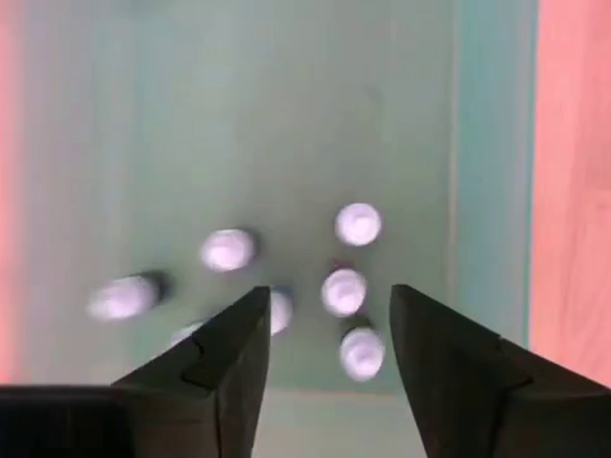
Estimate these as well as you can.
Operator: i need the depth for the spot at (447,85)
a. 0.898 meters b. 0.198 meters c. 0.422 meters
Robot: b
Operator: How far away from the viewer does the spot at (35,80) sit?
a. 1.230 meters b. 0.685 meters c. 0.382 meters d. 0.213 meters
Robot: d
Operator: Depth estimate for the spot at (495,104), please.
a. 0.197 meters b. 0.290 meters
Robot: a
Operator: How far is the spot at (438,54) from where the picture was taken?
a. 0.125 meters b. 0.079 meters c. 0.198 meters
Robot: c
